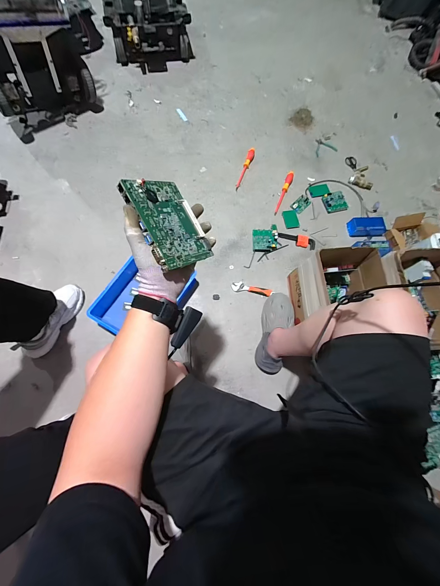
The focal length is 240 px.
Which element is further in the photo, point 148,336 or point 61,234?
point 61,234

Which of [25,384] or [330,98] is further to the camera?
[330,98]

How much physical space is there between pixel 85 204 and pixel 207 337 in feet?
2.621

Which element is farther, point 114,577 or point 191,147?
point 191,147

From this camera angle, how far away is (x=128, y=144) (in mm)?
1149

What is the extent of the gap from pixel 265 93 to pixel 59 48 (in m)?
0.975

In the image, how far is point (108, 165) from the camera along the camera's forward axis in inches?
43.55

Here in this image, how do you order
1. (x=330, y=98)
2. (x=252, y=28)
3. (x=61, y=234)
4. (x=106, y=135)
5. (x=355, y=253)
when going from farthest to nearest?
(x=252, y=28)
(x=330, y=98)
(x=106, y=135)
(x=61, y=234)
(x=355, y=253)

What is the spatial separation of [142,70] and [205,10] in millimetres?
522

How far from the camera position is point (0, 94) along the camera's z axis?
95.0 cm

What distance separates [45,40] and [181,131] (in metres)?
0.601

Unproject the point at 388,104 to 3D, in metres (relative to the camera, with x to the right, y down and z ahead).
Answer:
(0.890, -0.997, 1.249)

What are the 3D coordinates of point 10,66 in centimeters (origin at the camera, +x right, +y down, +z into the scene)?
(-88.9, -96.3, 100.6)

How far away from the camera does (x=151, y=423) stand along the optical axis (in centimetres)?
32.0

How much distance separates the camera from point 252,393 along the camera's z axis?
0.877 metres

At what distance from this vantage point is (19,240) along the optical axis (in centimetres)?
100.0

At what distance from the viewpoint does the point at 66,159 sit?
1126 mm

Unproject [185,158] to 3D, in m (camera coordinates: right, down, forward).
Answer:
(-0.169, -0.663, 1.164)

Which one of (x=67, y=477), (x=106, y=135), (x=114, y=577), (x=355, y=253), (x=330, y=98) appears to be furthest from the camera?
(x=330, y=98)

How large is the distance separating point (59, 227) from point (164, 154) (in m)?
0.595

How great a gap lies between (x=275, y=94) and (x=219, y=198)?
2.443ft

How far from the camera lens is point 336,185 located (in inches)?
44.83

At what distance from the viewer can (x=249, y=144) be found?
1.202m
